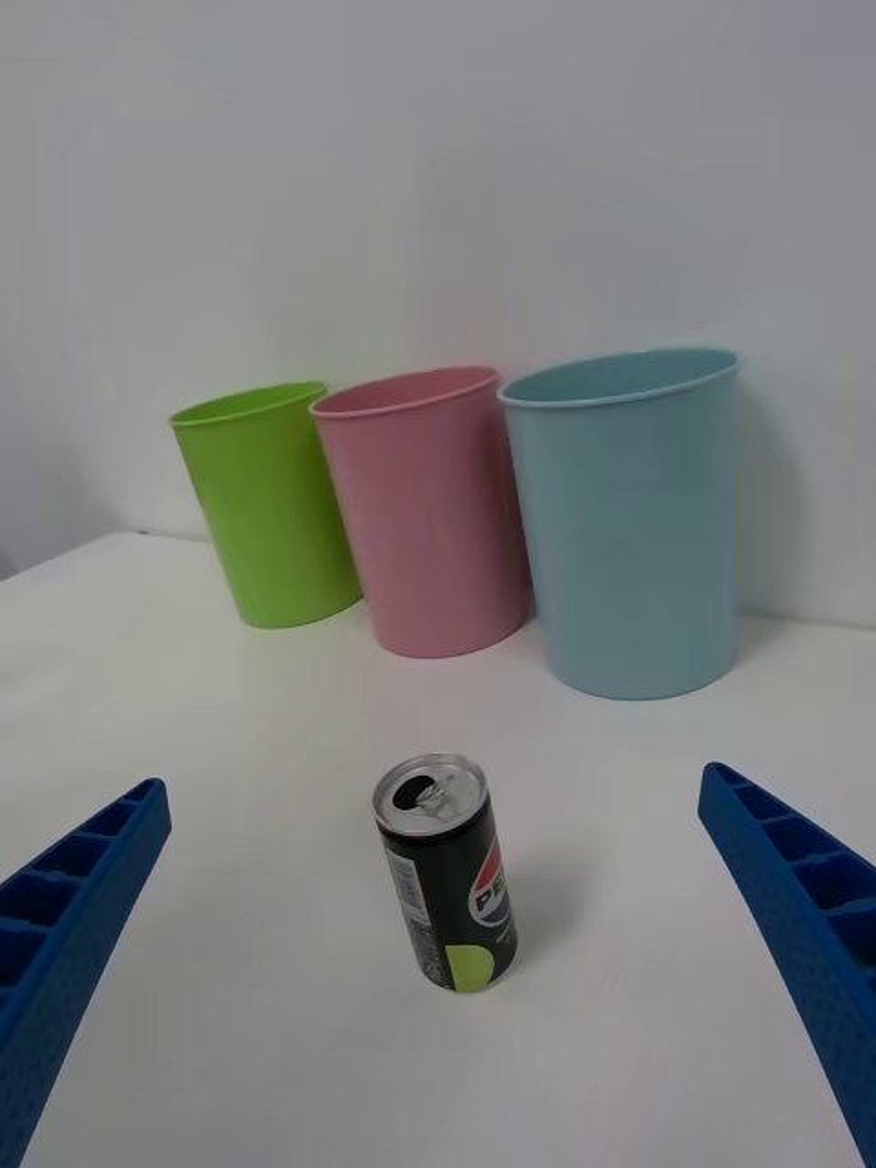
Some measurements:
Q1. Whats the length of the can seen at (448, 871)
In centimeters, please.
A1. 11 cm

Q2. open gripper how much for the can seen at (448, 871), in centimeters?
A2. 5 cm

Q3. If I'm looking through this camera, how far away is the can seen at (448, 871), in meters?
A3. 0.31 m

